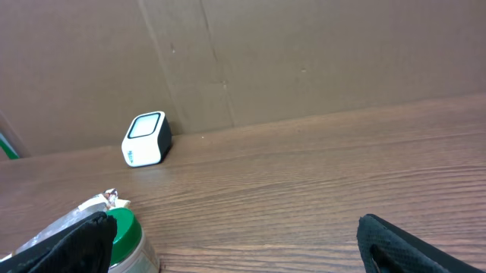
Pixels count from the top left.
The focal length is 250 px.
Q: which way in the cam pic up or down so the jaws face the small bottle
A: down
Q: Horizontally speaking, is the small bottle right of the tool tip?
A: nope
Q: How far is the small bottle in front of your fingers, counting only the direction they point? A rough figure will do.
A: 4 inches
